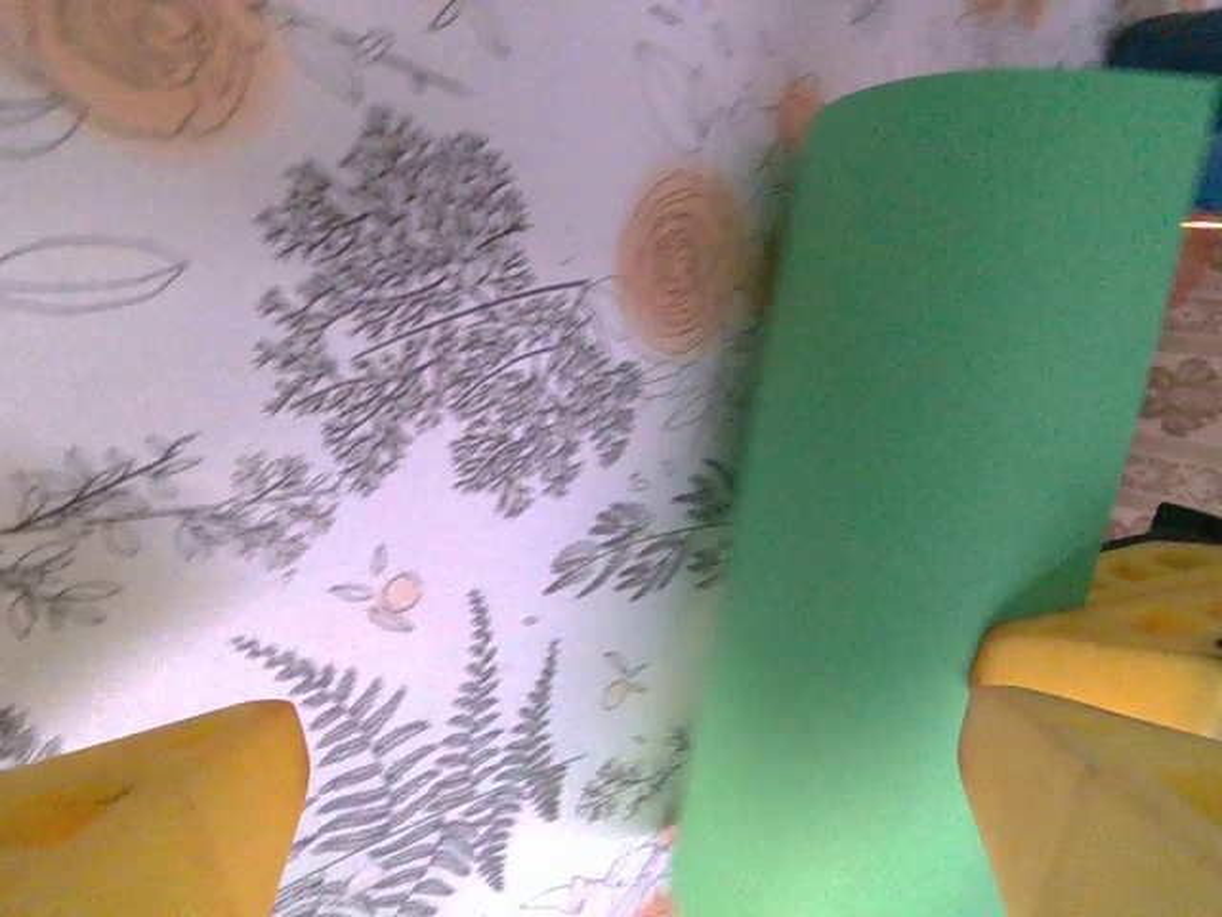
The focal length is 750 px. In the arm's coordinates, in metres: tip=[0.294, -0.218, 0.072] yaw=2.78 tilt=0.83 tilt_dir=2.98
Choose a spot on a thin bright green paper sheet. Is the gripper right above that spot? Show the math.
Thin bright green paper sheet: at (986, 224)
Spot straight below the gripper: (394, 594)
Offset right in the picture ≈ 0.082 m
Offset up in the picture ≈ 0.060 m
Picture right, in the arm's axes = (cos(yaw), sin(yaw)) = (cos(2.78), sin(2.78)) = (-0.935, 0.354)
Picture up, in the arm's axes = (-sin(yaw), cos(yaw)) = (-0.354, -0.935)
Move = offset right × picture right + offset up × picture up = 0.082 × (-0.935, 0.354) + 0.060 × (-0.354, -0.935) = (-0.098, -0.027) m
Target = tip + move = (0.294, -0.218) + (-0.098, -0.027) = (0.196, -0.245) m
Length of the move = √((-0.098)² + (-0.027)²) = 0.102 m
Lined up (within 0.02 m)? 0.102 ≥ 0.02, so no
